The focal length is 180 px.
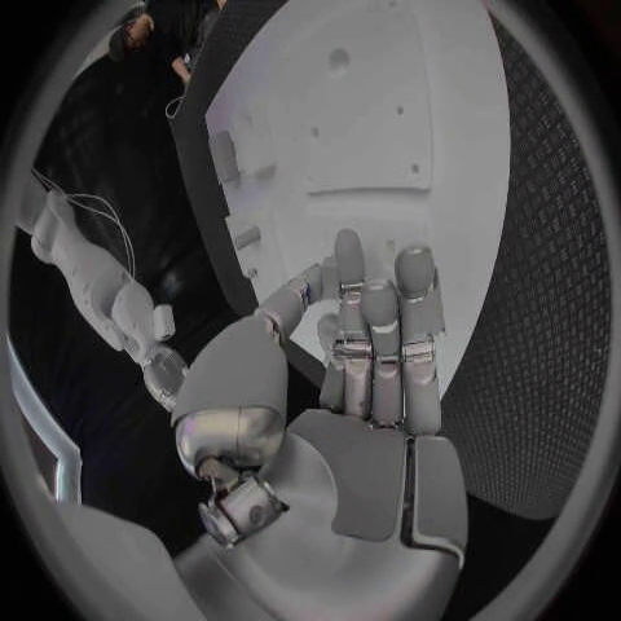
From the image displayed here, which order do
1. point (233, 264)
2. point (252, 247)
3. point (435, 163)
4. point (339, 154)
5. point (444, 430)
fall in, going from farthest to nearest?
1. point (233, 264)
2. point (252, 247)
3. point (444, 430)
4. point (339, 154)
5. point (435, 163)

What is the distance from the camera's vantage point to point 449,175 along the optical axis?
0.077m

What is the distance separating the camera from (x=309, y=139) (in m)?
0.123

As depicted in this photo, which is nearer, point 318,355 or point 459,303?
point 459,303

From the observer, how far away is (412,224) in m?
0.104

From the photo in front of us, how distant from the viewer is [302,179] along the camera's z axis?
0.152 meters

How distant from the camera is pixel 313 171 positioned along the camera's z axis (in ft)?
0.448

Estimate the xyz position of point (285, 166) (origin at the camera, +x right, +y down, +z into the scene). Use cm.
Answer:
(-2.8, -11.7, 15.7)

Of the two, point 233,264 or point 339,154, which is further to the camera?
point 233,264

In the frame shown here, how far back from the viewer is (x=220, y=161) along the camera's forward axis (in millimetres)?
183

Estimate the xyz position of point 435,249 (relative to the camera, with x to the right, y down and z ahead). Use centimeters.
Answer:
(8.7, -3.5, 10.5)

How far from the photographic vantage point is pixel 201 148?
0.895ft

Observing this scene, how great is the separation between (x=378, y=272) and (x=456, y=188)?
79 mm

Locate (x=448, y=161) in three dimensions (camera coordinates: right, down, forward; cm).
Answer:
(8.1, -7.2, 7.3)

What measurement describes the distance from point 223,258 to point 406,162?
0.504 m

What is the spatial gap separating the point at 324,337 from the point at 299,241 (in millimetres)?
100

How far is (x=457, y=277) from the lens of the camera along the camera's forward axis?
0.329 ft

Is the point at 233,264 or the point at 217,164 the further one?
the point at 233,264

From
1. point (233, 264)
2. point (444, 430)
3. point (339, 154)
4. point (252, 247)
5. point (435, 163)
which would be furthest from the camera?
point (233, 264)

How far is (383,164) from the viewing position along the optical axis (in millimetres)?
97

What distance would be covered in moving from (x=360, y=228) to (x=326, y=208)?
37 millimetres

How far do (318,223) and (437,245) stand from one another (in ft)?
0.348
